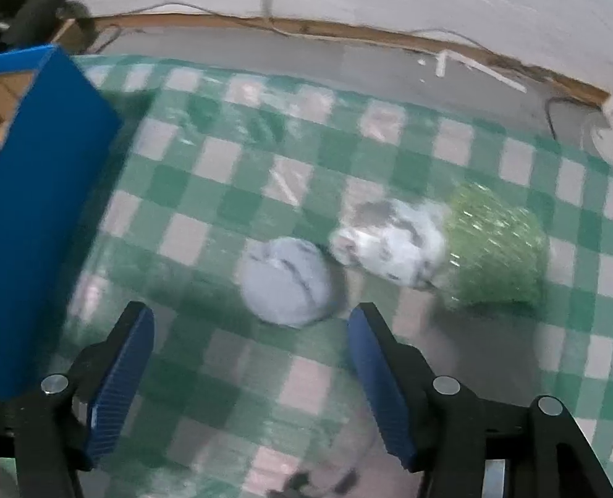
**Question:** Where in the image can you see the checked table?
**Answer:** (207, 160)

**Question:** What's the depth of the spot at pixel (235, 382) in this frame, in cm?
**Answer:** 25.2 centimeters.

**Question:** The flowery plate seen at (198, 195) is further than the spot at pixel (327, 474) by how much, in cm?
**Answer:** Not in this picture.

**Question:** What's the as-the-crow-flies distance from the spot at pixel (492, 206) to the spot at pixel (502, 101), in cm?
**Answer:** 66.5 centimeters.

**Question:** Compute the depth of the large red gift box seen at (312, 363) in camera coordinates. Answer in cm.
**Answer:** Can't see any large red gift box.

